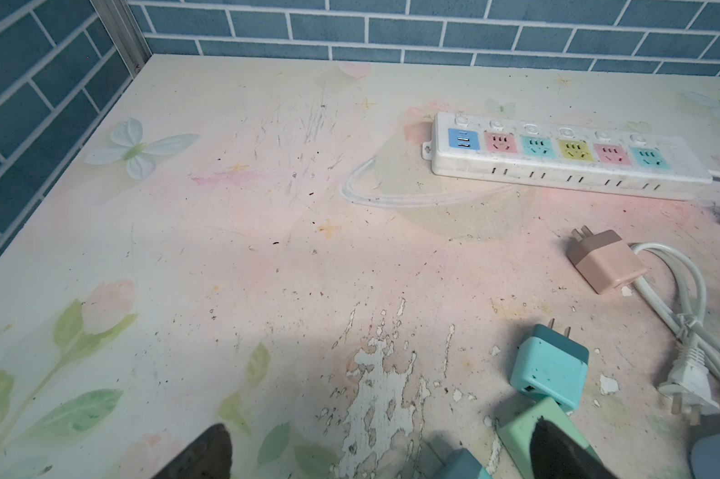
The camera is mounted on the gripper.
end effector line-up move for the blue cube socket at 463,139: Right by 9.5 cm / up by 3.9 cm
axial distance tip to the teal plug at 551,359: 9.7 cm
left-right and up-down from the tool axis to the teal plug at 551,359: Right by 12.1 cm / down by 7.1 cm
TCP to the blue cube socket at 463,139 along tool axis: 29.6 cm
